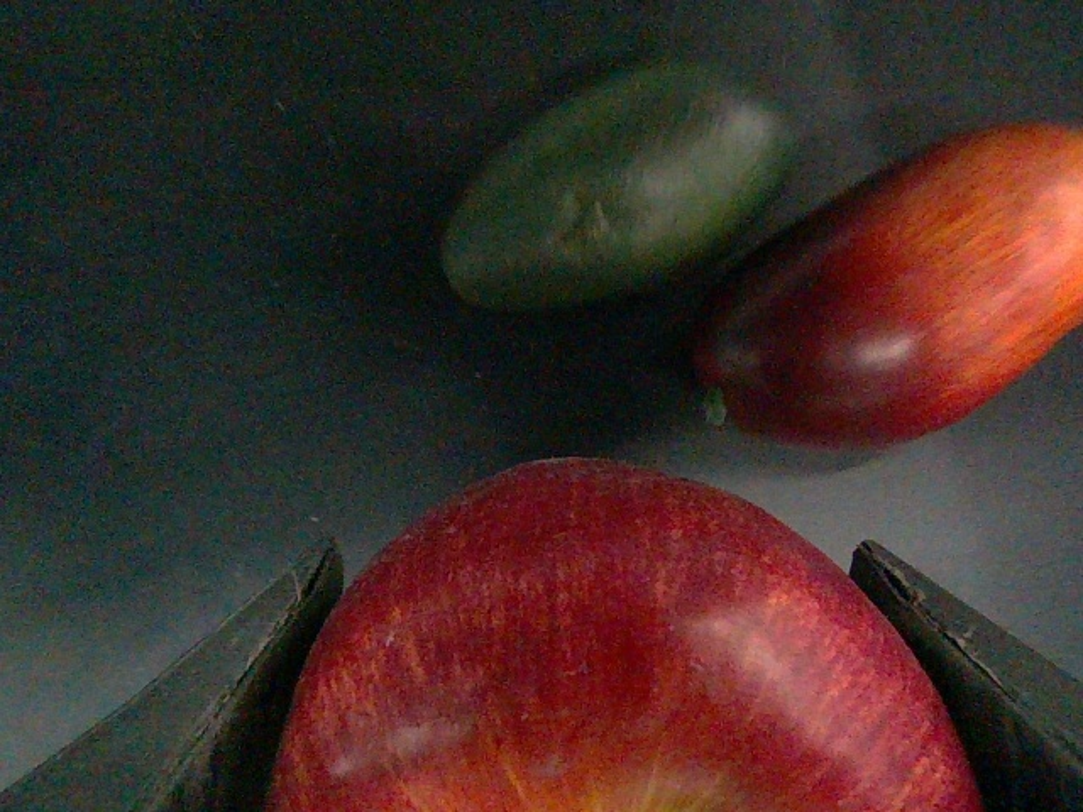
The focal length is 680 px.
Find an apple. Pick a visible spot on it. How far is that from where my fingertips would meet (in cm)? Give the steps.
Where the fingertips would meet: at (594, 565), depth ≈ 10.0 cm
Apple: at (599, 635), depth ≈ 6.0 cm
Forward = object depth − fingertip depth = 6.0 − 10.0 = -4.0 cm
Right of the fingertips ≈ -0.3 cm
Down from the fingertips ≈ -0.3 cm
Straight-line distance = √(forward² + right² + down²) = √((-4.0)² + (-0.3)² + (-0.3)²) = 4.0 cm
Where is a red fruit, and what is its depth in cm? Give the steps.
Position in the image: (885, 317)
Edge pixels: (852, 192), (983, 401)
Size in pixels = √((983 − 852)² + (401 − 192)²) = 247 px
Physical size ≈ 5.9 cm
Distance = focal length × physical size ÷ size in pixels = 680 × 5.9 ÷ 247 = 16.2 cm
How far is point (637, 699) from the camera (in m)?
0.059
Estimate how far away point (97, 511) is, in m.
0.222
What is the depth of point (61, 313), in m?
0.229
